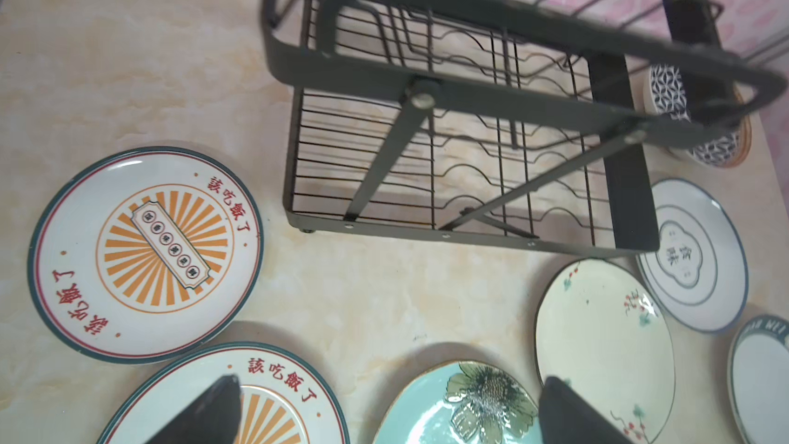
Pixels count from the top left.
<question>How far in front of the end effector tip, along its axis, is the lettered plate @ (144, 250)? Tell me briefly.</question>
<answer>About 7.0 in.</answer>
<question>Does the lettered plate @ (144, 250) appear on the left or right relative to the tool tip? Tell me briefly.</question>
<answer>Going by the photo, left.</answer>
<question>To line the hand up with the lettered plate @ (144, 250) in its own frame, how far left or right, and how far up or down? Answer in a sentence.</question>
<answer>It's 8.7 in left and 2.6 in down in the gripper's frame.</answer>
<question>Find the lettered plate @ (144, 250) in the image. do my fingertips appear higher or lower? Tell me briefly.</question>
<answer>In the image, the fingertips appear lower than the lettered plate @ (144, 250).</answer>
